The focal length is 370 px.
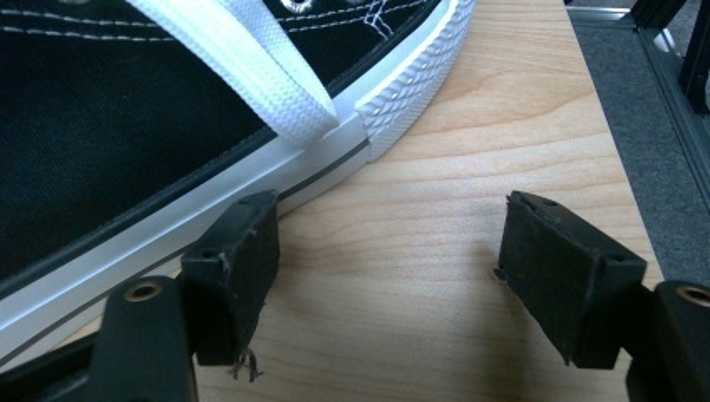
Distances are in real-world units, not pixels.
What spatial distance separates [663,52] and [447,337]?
1.28 meters

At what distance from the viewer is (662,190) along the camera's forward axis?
78.3 cm

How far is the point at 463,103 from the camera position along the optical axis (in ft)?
0.44

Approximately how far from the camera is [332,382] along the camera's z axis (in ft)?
0.30

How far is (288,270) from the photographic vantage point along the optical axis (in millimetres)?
105

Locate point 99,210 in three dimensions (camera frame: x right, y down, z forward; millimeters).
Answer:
(-55, 2, 77)

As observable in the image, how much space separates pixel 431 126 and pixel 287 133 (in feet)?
0.23

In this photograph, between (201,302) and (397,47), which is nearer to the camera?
(201,302)

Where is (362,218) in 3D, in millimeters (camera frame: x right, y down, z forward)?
(3, 6, 113)

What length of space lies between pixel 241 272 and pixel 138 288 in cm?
1.8

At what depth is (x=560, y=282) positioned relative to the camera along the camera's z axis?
0.230ft

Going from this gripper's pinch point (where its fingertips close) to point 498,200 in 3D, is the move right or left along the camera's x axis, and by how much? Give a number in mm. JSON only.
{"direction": "right", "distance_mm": 37}

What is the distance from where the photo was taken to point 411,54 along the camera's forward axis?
0.342 feet

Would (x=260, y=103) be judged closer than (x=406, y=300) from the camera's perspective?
Yes

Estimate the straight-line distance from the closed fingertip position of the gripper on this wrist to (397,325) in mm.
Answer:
31

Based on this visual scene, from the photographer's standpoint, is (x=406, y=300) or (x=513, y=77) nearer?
(x=406, y=300)

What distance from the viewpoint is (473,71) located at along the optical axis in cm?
14.4

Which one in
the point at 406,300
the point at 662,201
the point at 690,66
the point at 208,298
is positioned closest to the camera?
the point at 208,298

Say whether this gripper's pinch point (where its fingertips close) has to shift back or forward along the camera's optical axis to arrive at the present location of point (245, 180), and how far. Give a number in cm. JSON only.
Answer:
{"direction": "back", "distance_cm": 2.0}

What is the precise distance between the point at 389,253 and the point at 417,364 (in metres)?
0.03

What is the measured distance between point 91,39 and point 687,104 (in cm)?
121.8

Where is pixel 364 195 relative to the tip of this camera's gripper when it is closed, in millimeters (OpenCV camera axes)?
(-6, -8, 5)

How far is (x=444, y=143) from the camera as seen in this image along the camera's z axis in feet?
0.41

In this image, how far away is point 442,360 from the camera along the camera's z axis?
0.09m

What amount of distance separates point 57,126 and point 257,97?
1.57 inches

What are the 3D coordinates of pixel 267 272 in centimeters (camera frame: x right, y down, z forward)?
(-1.9, 1.6, 8.1)

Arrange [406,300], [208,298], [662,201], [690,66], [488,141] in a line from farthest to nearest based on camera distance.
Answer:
[690,66]
[662,201]
[488,141]
[406,300]
[208,298]
